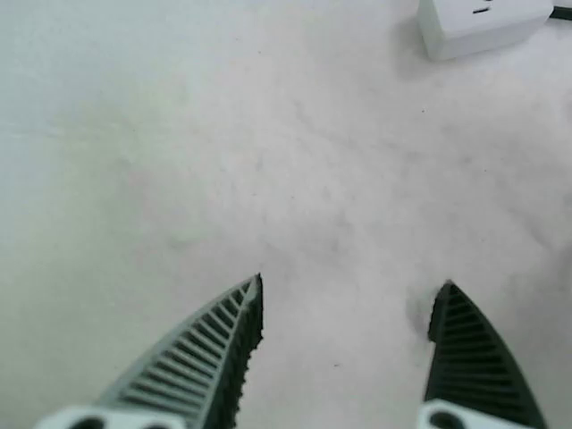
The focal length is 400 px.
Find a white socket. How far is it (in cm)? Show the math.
Position in the image: (483, 23)
Endpoints: (420, 30), (535, 30)
Size in the image = 535 - 420 = 115 px
Real size ~ 4.9 cm
Distance from the camera = focal length * real size / size in the image = 400 * 4.9 / 115 = 17.0 cm
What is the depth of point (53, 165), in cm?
20.8
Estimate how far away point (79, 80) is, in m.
0.215
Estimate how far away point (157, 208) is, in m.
0.196
